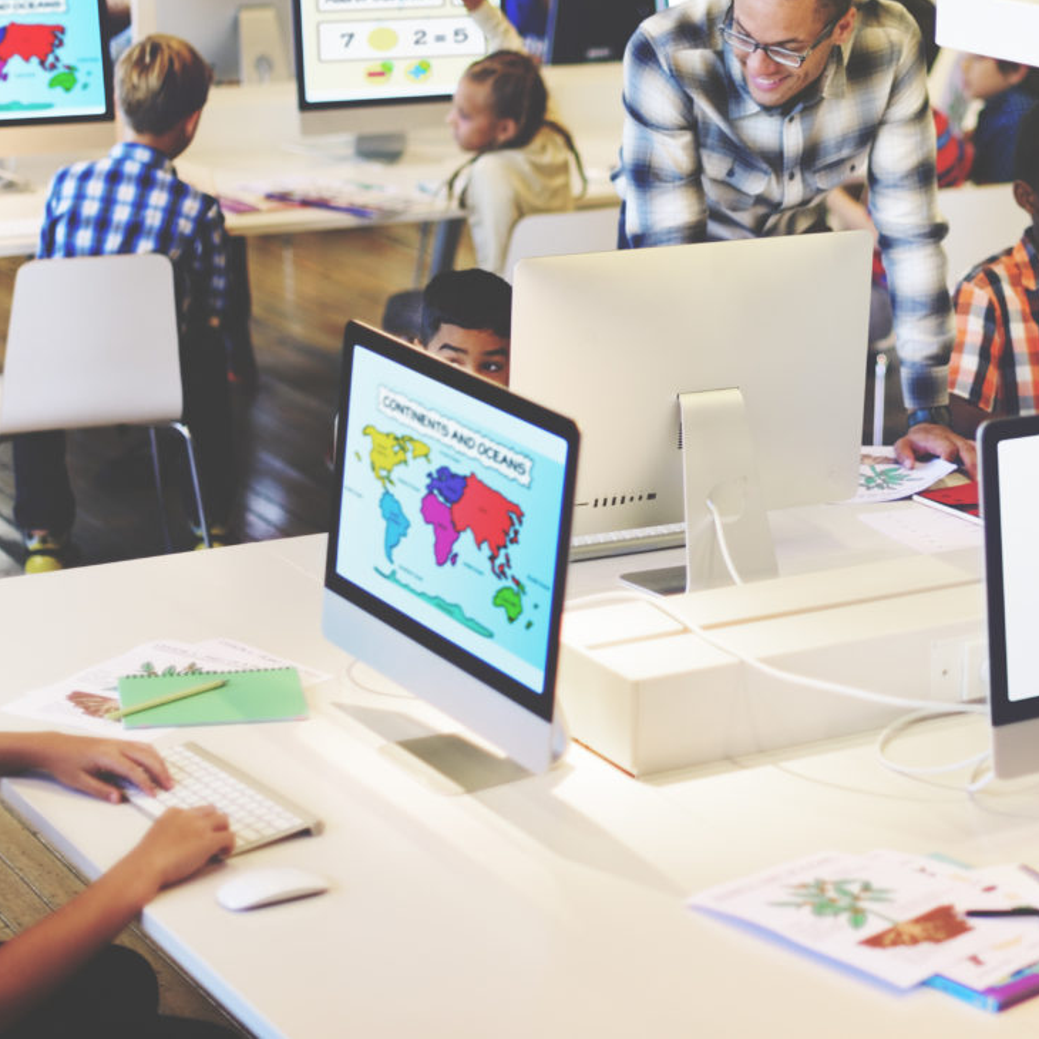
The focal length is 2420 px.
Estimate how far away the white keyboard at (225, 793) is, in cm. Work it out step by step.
Endpoints: (157, 742), (308, 833)
Real size ≈ 16.7 cm
Apparent size = sqrt((308 - 157)^2 + (833 - 742)^2) = 176 px
Distance from the camera = focal length * real size / apparent size = 2420 * 16.7 / 176 = 229.6 cm
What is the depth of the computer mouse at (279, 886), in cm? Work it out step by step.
Endpoints: (217, 902), (323, 877)
Real size ≈ 9.5 cm
Apparent size = sqrt((323 - 217)^2 + (902 - 877)^2) = 109 px
Distance from the camera = focal length * real size / apparent size = 2420 * 9.5 / 109 = 210.9 cm
